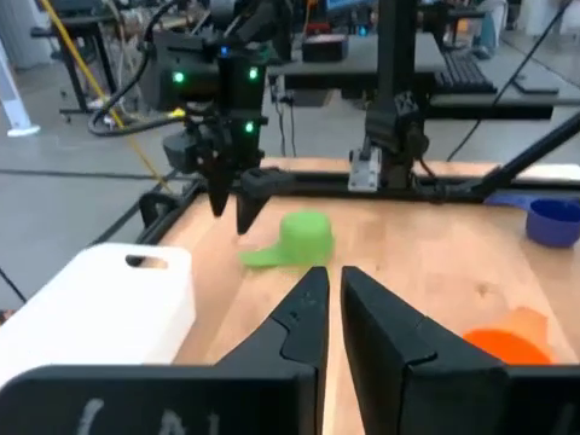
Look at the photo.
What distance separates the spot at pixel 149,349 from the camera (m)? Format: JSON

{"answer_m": 0.359}

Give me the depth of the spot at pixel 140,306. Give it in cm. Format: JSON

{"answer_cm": 47.8}

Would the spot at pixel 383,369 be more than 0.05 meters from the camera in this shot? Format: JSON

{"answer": true}

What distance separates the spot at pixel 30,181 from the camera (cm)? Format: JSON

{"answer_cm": 297.7}

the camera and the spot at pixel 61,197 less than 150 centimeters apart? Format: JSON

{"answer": false}

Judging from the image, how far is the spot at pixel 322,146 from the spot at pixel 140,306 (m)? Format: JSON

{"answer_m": 2.687}

